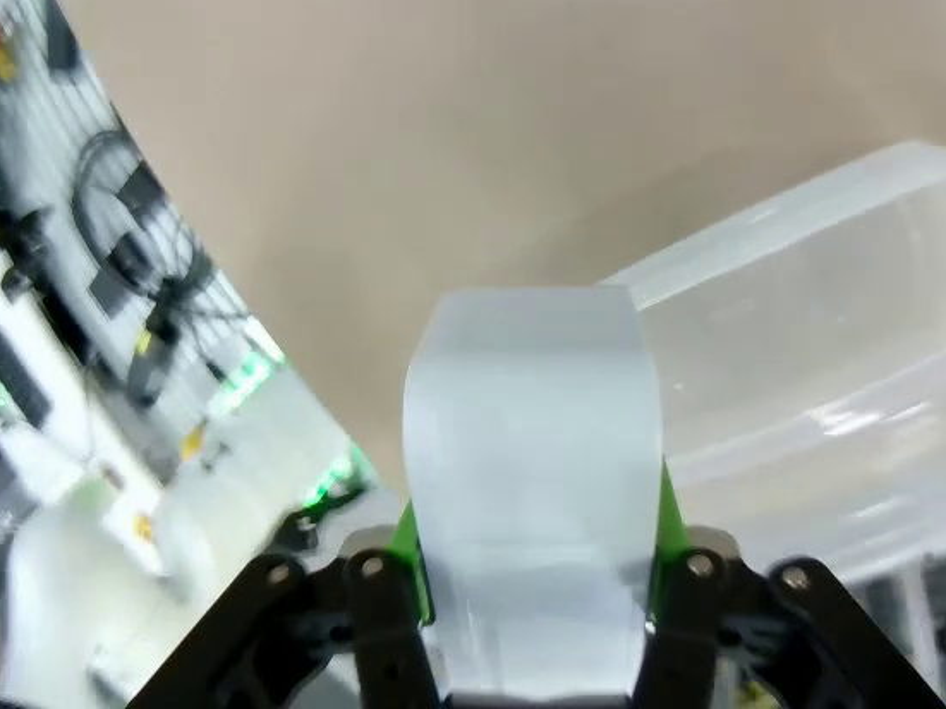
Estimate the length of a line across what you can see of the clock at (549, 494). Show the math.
Physical span ≈ 4.3 cm
Edge pixels: (413, 497), (657, 493)
Span in pixels = √((657 − 413)² + (497 − 493)²) = 244 px
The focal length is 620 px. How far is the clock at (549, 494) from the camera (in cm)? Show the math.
Distance = focal length × physical span / span in pixels = 620 × 4.3 / 244 = 10.9 cm
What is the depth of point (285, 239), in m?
0.418
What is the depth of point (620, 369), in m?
0.100
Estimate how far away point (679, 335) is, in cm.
36.9
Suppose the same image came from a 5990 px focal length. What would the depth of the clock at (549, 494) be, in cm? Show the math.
Distance = focal length × physical span / span in pixels = 5990 × 4.3 / 244 = 105.6 cm
